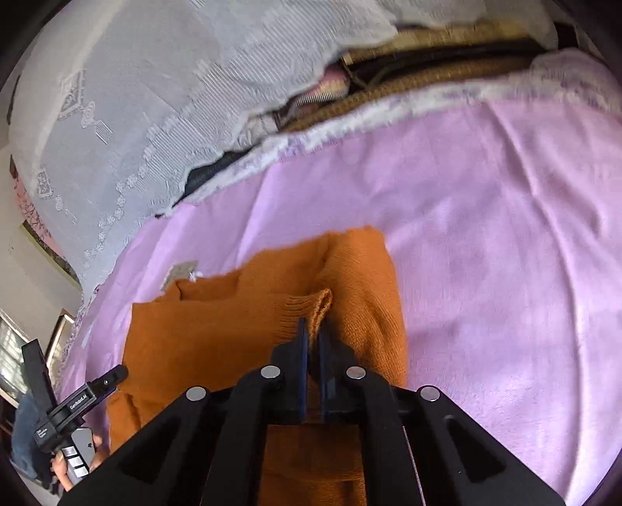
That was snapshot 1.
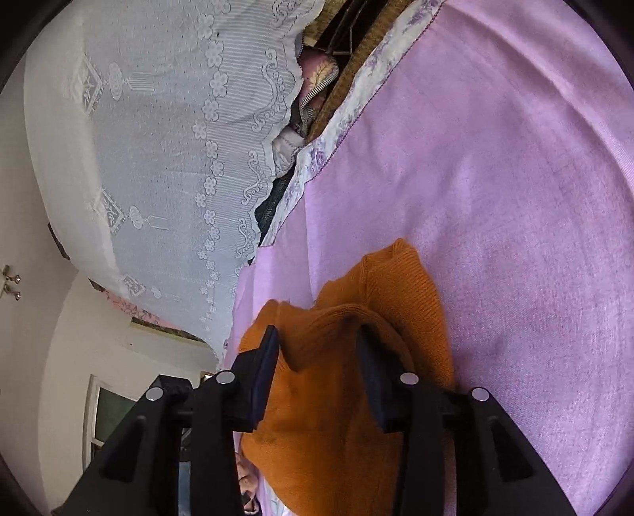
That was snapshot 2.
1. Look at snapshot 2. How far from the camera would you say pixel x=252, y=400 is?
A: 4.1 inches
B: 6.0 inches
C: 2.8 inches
C
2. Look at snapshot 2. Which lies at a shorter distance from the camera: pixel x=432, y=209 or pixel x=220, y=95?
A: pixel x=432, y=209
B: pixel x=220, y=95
A
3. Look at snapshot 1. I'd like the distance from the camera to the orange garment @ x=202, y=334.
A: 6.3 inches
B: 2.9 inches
A
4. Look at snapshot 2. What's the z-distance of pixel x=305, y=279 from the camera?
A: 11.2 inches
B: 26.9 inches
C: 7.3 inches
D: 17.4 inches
A
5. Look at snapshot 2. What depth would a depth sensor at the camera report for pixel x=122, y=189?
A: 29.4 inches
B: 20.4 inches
B
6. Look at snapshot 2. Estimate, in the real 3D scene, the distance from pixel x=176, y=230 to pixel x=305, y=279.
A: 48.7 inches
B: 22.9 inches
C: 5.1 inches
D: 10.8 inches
B
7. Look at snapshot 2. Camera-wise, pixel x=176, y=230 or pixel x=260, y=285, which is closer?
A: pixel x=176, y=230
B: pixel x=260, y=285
B
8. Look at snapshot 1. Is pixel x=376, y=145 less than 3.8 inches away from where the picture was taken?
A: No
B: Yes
A
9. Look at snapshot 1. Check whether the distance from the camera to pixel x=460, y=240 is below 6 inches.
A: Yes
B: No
A
